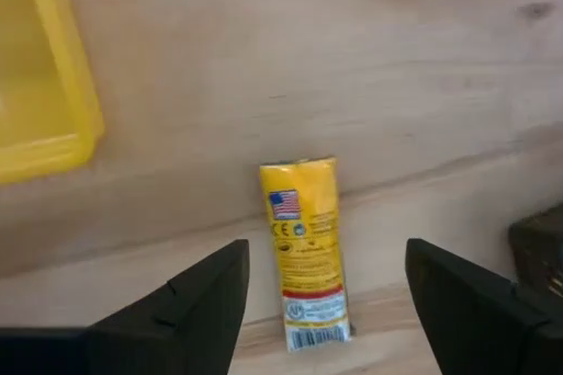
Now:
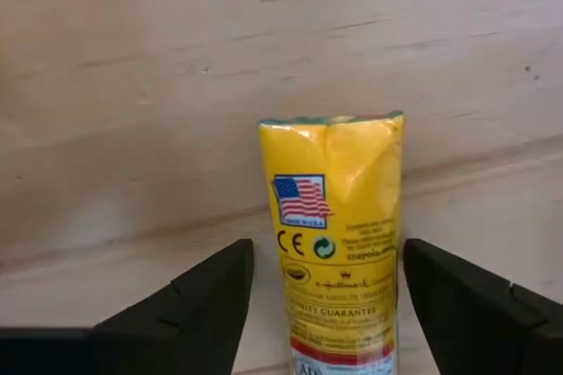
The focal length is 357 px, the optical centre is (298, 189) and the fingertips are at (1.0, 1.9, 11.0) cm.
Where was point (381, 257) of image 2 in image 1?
[330, 232]
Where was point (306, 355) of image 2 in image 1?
[293, 298]
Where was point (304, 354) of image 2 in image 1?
[291, 298]
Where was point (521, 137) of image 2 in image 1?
[402, 172]
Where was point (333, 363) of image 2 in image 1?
[309, 298]
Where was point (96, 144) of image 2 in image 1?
[168, 174]
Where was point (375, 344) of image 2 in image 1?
[332, 284]
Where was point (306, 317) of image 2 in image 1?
[291, 273]
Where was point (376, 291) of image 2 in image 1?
[329, 251]
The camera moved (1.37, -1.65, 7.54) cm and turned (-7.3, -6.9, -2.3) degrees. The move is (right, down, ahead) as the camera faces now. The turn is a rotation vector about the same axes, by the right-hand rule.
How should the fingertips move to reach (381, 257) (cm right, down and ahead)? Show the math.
In image 1: (330, 232)
Lens distortion: small
With the camera's turn undone = (330, 232) rotated by (7.3, 6.9, 2.3) degrees = (373, 189)
Parallax in y = 189 - 257 = -68 px
Pixels from centre = 189 - 189 = 0 px
Depth = (focal length * move down - pixels from centre * move ahead) / parallax = (357 * (-1.65) - 0 * 7.54) / (-68) = (-589.05 - 0) / (-68) = -589.05 / (-68) = 8.7 cm
Right of the camera = (x - centre x) * depth / focal length = (381 - 298) * 8.7 / 357 = 2.0 cm
Down from the camera = (y - centre y) * depth / focal length = (257 - 189) * 8.7 / 357 = 1.7 cm
From the fingertips = (right, down, depth) - fingertips = (2.0, 1.7, 8.7) - (1.0, 1.9, 11.0) = (1.0, -0.2, -2.3) cm
Between the fingers? maybe
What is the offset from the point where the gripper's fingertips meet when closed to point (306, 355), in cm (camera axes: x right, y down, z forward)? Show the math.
In image 1: (293, 298)
Lens distortion: small
With the camera's turn undone = (293, 298) rotated by (7.3, 6.9, 2.3) degrees = (332, 251)
Parallax in y = 251 - 355 = -104 px
Pixels from centre = 251 - 189 = 62 px
Depth = (focal length * move down - pixels from centre * move ahead) / parallax = (357 * (-1.65) - 62 * 7.54) / (-104) = (-589.05 - 467.48) / (-104) = -1056.53 / (-104) = 10.2 cm
Right of the camera = (x - centre x) * depth / focal length = (306 - 298) * 10.2 / 357 = 0.2 cm
Down from the camera = (y - centre y) * depth / focal length = (355 - 189) * 10.2 / 357 = 4.7 cm
From the fingertips = (right, down, depth) - fingertips = (0.2, 4.7, 10.2) - (1.0, 1.9, 11.0) = (-0.8, 2.8, -0.8) cm
Between the fingers? no
